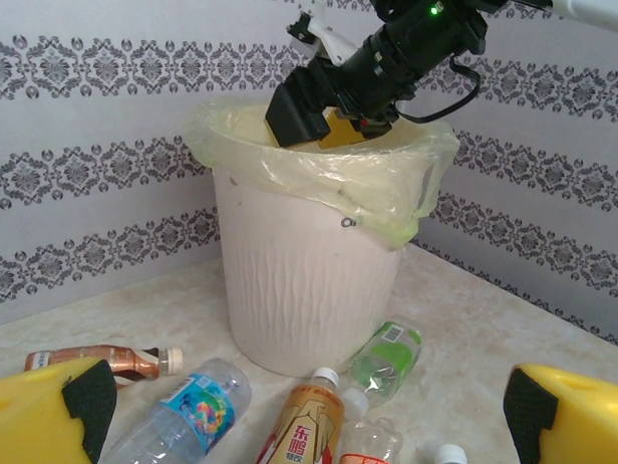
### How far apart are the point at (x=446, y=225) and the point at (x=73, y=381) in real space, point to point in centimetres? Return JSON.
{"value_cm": 86.2}

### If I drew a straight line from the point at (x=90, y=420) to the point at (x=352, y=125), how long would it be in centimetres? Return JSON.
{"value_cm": 34.3}

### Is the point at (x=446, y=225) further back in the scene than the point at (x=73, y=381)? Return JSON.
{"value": true}

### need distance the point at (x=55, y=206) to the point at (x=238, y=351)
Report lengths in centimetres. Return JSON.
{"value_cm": 32.3}

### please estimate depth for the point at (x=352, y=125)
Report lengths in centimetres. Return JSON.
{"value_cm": 38.2}

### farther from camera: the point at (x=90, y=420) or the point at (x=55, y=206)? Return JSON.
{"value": "point at (x=55, y=206)"}

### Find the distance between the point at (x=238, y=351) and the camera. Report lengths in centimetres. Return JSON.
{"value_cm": 53.6}

